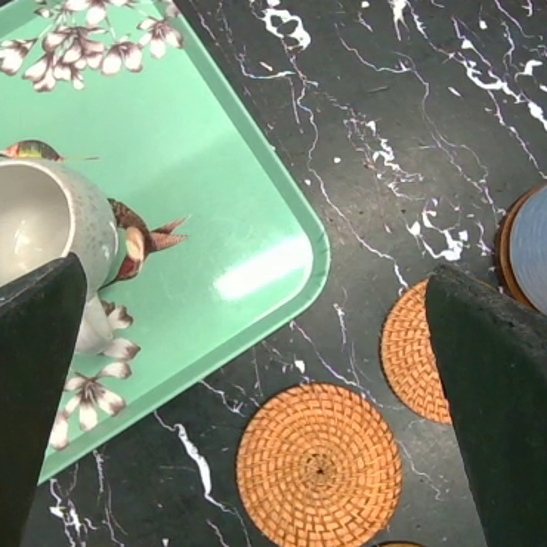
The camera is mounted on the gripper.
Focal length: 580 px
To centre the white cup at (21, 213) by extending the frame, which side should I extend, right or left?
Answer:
Left
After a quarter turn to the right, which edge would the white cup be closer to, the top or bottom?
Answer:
Top
